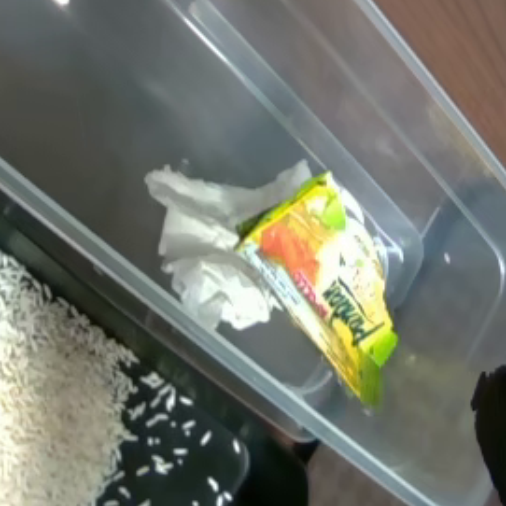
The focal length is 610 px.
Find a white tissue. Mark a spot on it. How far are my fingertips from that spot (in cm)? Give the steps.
Where the fingertips would meet: pixel (194, 400), depth ≈ 9.5 cm
White tissue: pixel (210, 206), depth ≈ 27.7 cm
Ahead = object depth − fingertip depth = 27.7 − 9.5 = 18.2 cm
Right of the fingertips ≈ 0.5 cm
Down from the fingertips ≈ -2.5 cm
Distance = √(ahead² + right² + down²) = √(18.2² + 0.5² + (-2.5)²) = 18.4 cm
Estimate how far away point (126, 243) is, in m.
0.283
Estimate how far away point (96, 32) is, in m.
0.278
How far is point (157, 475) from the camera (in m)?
0.292
